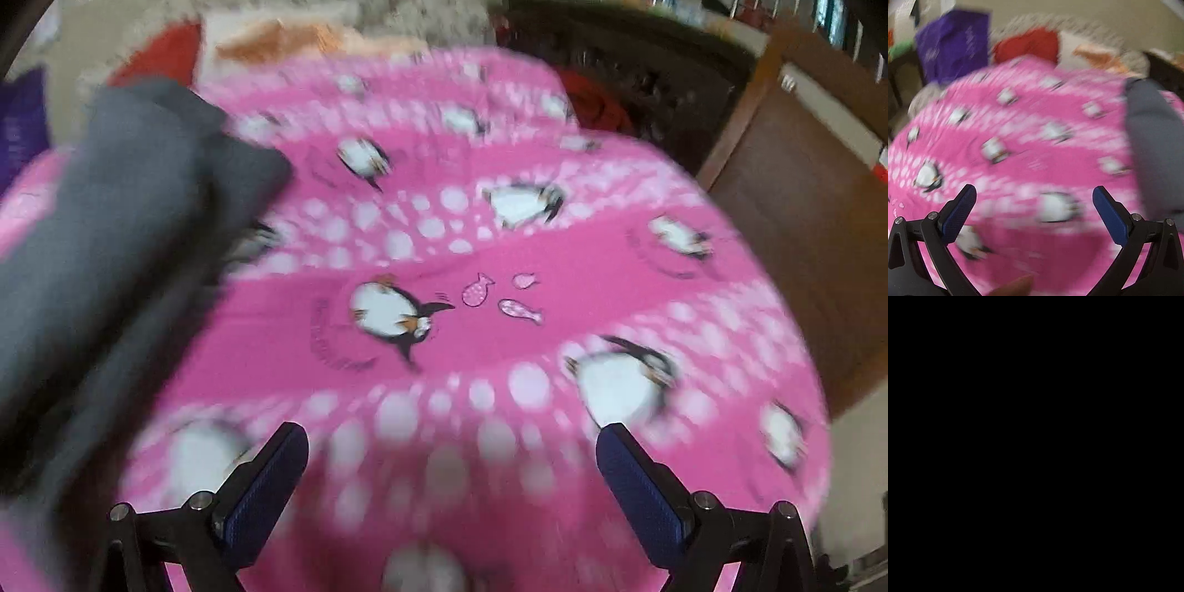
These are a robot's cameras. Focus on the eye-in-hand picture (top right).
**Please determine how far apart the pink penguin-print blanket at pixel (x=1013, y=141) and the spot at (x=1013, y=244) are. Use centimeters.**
15.1 cm

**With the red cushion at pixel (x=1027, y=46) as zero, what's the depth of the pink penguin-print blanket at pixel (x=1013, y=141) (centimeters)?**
-42.3 cm

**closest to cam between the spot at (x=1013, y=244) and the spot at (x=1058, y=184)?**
the spot at (x=1013, y=244)

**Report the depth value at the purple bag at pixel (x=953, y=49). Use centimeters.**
37.5 cm

